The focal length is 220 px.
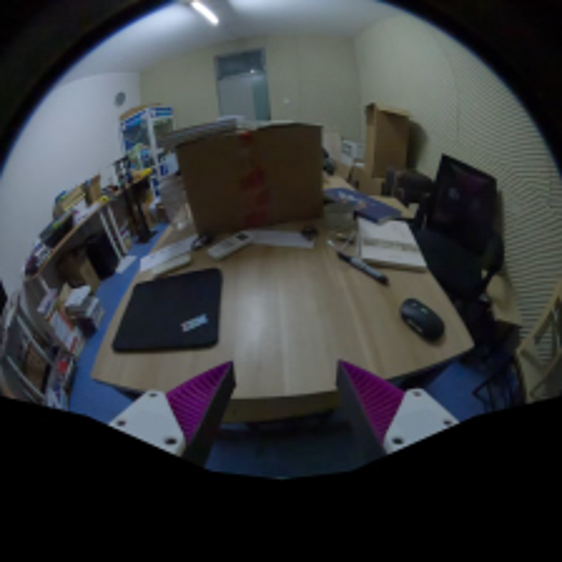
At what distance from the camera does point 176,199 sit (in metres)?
0.647

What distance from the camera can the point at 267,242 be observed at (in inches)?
23.69

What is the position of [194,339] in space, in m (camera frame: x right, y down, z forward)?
(-0.156, 0.107, 0.363)

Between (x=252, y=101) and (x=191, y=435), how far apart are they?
13.221ft

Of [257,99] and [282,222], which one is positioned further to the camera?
[257,99]

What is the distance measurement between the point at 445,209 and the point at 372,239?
983 mm

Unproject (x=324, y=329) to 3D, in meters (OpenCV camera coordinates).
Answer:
(0.075, 0.086, 0.370)

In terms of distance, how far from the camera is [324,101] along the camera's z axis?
2.658m

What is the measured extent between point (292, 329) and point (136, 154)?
142.18 inches

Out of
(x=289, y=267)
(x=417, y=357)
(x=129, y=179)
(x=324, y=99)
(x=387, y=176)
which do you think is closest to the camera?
(x=417, y=357)

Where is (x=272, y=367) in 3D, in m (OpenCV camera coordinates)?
(-0.014, 0.135, 0.323)

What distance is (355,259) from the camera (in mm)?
486

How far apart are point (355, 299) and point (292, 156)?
16.47 inches

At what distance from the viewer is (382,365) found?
0.304 metres

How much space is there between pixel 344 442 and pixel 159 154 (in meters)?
3.852

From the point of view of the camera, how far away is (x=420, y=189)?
1.476 m

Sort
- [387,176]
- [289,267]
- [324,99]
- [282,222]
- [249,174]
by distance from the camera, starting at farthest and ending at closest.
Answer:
1. [324,99]
2. [387,176]
3. [282,222]
4. [249,174]
5. [289,267]

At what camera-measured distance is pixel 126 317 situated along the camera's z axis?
412 mm

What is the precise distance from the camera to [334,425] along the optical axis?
803 millimetres

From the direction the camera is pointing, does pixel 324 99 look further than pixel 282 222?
Yes

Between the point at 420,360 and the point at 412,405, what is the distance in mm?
285

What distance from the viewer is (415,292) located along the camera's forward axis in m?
0.416
